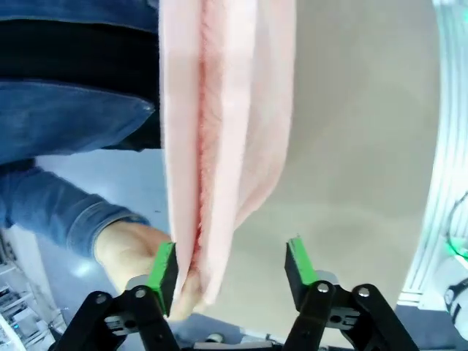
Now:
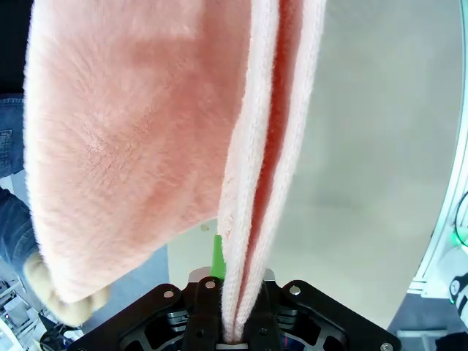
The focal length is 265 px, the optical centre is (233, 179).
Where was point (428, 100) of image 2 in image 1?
[406, 112]
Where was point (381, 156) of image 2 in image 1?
[362, 167]
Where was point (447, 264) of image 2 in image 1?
[442, 274]
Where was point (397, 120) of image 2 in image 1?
[376, 132]
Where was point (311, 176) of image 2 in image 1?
[298, 187]
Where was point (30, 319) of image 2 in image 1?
[39, 330]
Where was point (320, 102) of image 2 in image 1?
[304, 119]
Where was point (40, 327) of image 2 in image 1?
[49, 339]
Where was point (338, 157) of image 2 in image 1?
[321, 169]
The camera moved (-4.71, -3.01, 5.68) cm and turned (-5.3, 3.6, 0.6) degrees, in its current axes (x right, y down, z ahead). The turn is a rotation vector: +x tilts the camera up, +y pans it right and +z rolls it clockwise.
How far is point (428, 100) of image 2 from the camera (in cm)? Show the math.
Same point in image 1: (406, 112)
Lens distortion: too large to triangulate
Depth ≈ 37.4 cm
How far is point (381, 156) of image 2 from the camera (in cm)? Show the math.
Same point in image 1: (362, 167)
Lens distortion: too large to triangulate
Depth ≈ 43.2 cm
